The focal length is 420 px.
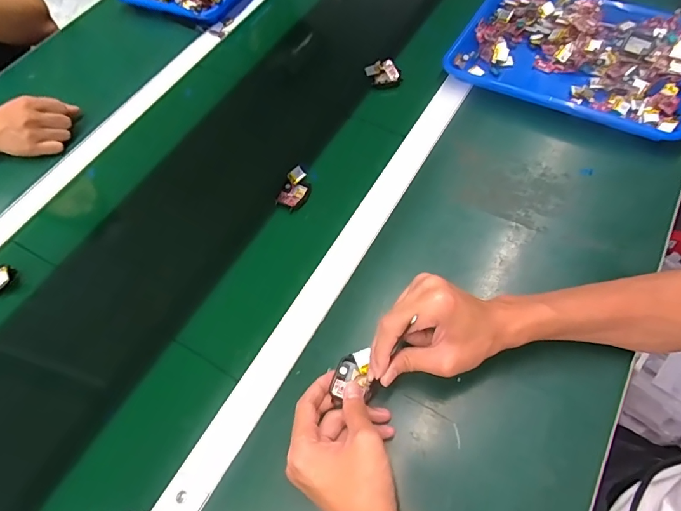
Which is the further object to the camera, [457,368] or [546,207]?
[546,207]

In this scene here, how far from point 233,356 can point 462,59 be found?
497 millimetres

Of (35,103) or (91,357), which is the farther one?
(91,357)

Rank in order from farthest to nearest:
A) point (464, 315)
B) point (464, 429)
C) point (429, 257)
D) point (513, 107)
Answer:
point (513, 107) > point (429, 257) > point (464, 429) > point (464, 315)

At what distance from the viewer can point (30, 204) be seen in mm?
628

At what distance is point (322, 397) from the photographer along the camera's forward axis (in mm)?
386

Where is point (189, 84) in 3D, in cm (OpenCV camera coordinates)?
(-23.3, -26.7, 67.7)

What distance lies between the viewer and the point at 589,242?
1.521 ft

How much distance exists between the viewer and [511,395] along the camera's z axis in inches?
15.67

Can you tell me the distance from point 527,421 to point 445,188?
27.8cm

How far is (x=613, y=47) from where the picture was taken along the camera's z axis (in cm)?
60.1

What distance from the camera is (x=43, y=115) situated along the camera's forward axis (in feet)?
2.08

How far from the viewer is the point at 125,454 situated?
43.6 cm

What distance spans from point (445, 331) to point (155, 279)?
729 millimetres

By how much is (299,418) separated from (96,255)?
64.8 cm

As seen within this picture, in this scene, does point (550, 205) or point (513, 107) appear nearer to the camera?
point (550, 205)

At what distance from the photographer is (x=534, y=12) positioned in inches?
25.33

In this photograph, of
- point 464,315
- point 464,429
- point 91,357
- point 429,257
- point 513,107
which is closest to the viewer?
point 464,315

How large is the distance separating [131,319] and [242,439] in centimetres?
57.5

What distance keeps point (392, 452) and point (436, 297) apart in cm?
15.9

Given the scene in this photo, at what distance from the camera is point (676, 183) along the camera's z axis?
0.47 metres

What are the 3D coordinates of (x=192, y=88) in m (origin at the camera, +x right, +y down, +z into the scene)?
(-0.229, -0.260, 0.678)

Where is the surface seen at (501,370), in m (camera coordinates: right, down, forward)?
(0.160, 0.114, 0.409)
